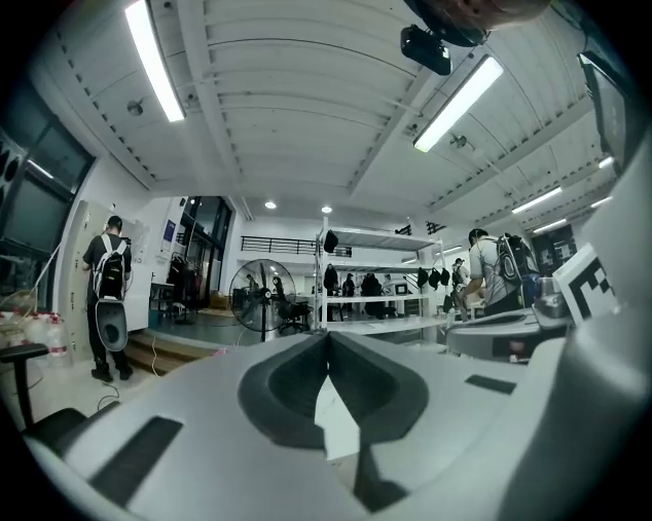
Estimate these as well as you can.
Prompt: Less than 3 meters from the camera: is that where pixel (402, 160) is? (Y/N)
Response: Y

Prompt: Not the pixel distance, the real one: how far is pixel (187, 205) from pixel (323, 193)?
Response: Around 3.97 meters

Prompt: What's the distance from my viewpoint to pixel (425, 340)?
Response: Around 2.32 meters

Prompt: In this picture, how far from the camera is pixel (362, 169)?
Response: Around 2.03 meters

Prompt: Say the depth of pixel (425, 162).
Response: Around 1.82 meters

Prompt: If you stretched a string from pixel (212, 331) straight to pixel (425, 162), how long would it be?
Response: Around 4.44 meters

